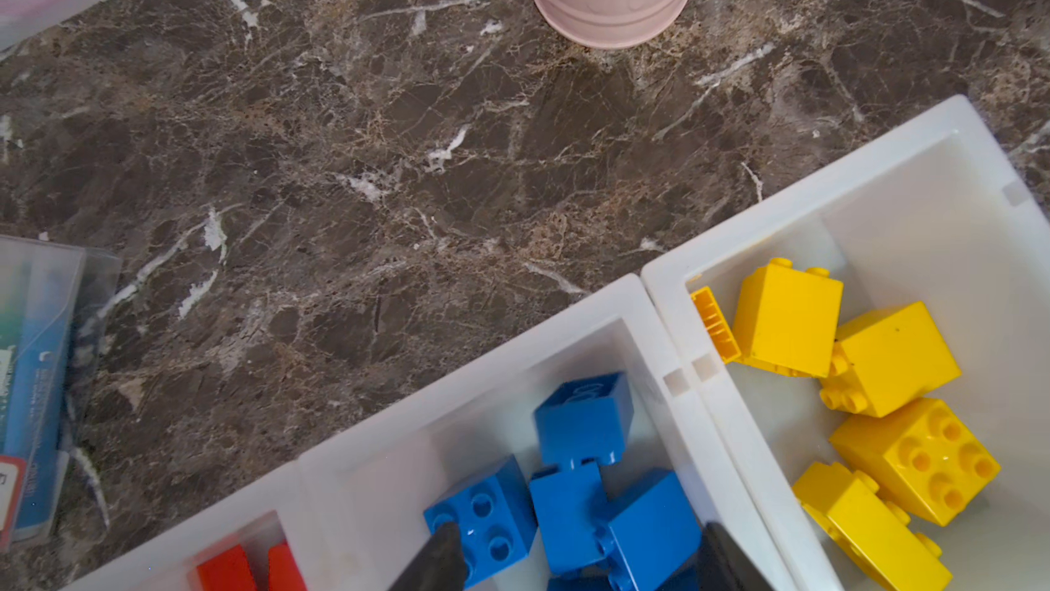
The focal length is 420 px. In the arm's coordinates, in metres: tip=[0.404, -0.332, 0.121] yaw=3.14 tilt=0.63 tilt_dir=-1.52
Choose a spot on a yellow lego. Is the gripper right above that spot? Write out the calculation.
Yellow lego: at (896, 554)
Spot straight below the gripper: (581, 467)
Gap right in the picture ≈ 0.122 m
Gap up in the picture ≈ -0.027 m
Picture right, in the arm's axes = (cos(yaw), sin(yaw)) = (cos(3.14), sin(3.14)) = (-1.000, 0.002)
Picture up, in the arm's axes = (-sin(yaw), cos(yaw)) = (-0.002, -1.000)
Move = gap right · picture right + gap up · picture up = 0.122 · (-1.000, 0.002) + (-0.027) · (-0.002, -1.000) = (-0.122, 0.027) m
Target = tip + move = (0.404, -0.332) + (-0.122, 0.027) = (0.282, -0.305) m
Distance to move = √((-0.122)² + 0.027²) = 0.125 m
Lined up (within 0.02 m)? 0.125 ≥ 0.02, so no
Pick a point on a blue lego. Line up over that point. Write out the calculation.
Blue lego: at (488, 503)
Spot straight below the gripper: (581, 467)
Gap right in the picture ≈ -0.036 m
Gap up in the picture ≈ -0.008 m
Picture right, in the arm's axes = (cos(yaw), sin(yaw)) = (cos(3.14), sin(3.14)) = (-1.000, 0.002)
Picture up, in the arm's axes = (-sin(yaw), cos(yaw)) = (-0.002, -1.000)
Move = gap right · picture right + gap up · picture up = -0.036 · (-1.000, 0.002) + (-0.008) · (-0.002, -1.000) = (0.036, 0.008) m
Target = tip + move = (0.404, -0.332) + (0.036, 0.008) = (0.440, -0.324) m
Distance to move = √(0.036² + 0.008²) = 0.037 m
Lined up before moving (within 0.02 m)? 0.037 ≥ 0.02, so no
